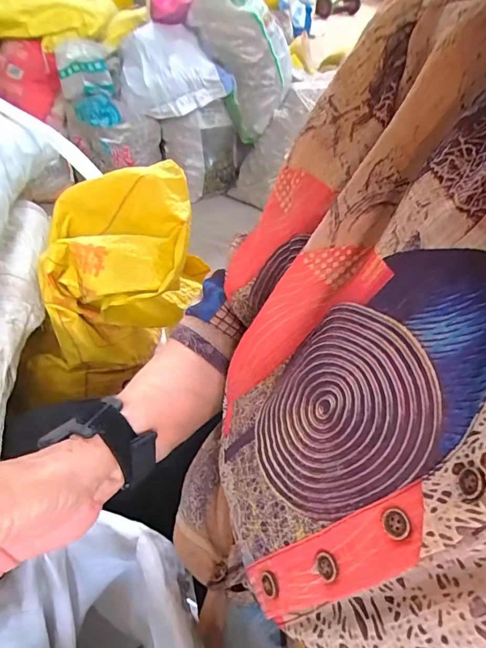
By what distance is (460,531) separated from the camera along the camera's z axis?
167 millimetres

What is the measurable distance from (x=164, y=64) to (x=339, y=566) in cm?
164.2

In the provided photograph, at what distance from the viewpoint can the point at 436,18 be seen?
0.648 ft

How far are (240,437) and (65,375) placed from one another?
1.289ft

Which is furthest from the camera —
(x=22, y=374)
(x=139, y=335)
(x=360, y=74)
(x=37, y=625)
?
(x=139, y=335)

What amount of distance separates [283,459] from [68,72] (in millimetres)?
1441

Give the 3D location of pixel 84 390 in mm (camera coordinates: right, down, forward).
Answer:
(-223, 93, 590)

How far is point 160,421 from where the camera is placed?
310 mm

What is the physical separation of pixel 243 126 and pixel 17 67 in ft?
2.600

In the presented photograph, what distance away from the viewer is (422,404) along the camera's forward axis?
19.1 centimetres

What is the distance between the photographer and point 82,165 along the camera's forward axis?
2.493ft

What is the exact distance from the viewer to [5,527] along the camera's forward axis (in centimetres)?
23.6

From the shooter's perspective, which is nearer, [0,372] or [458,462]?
[458,462]

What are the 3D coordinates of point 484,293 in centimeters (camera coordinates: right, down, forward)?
(10.3, -1.3, 17.9)

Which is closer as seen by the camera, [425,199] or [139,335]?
[425,199]

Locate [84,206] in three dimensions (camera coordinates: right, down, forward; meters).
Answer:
(-0.214, -0.159, 0.566)

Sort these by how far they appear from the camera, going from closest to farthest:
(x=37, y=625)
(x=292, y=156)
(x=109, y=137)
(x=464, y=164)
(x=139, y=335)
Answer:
1. (x=464, y=164)
2. (x=292, y=156)
3. (x=37, y=625)
4. (x=139, y=335)
5. (x=109, y=137)

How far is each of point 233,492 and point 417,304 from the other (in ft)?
0.536

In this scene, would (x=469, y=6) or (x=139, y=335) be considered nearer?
(x=469, y=6)

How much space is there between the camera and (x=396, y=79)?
0.207 meters

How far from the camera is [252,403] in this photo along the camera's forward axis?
28.1 cm

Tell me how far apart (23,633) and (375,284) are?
0.461 metres

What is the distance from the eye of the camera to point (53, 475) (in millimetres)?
258
